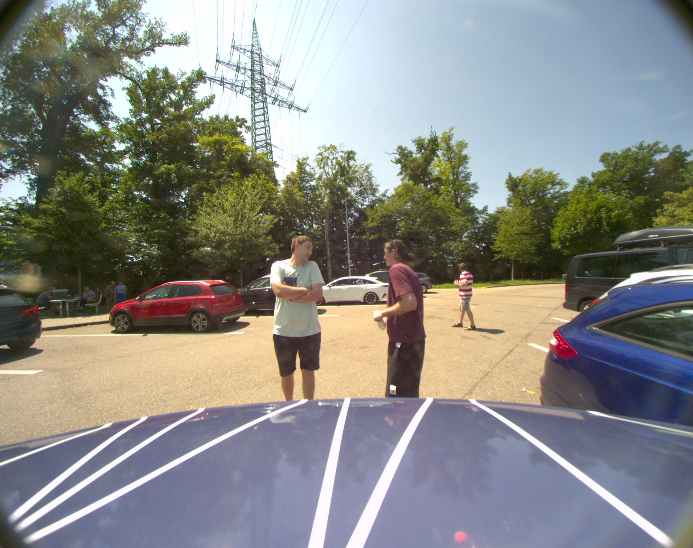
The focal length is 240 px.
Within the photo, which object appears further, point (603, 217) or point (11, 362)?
point (603, 217)

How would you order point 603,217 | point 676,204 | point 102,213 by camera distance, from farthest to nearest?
point 603,217 → point 676,204 → point 102,213

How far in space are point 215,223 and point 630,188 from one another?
2760 inches

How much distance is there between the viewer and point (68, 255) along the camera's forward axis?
11551mm

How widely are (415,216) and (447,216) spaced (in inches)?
204

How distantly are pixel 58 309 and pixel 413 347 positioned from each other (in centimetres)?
1437

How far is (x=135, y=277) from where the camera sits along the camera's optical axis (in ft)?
61.8

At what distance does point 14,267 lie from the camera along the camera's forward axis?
1575 centimetres

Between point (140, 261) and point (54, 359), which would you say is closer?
point (54, 359)

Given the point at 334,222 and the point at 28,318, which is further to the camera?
the point at 334,222

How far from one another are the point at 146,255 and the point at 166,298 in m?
15.3

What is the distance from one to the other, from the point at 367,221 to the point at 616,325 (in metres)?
27.4

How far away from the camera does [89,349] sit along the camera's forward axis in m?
6.13

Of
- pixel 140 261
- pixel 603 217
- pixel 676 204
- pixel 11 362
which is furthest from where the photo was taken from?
pixel 603 217

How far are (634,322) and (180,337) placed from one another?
341 inches

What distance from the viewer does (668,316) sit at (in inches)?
53.8

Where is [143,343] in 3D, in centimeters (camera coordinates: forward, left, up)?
(649, 546, -178)

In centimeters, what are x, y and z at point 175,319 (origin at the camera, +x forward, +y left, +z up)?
(687, 487, -122)

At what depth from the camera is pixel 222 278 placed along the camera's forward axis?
70.4ft

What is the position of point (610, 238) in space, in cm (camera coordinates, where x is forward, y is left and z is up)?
(2303, -2488, 365)

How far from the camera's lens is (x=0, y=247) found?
15.1 meters

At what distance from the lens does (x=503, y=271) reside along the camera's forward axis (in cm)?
3441

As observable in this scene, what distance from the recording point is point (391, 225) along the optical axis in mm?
27753
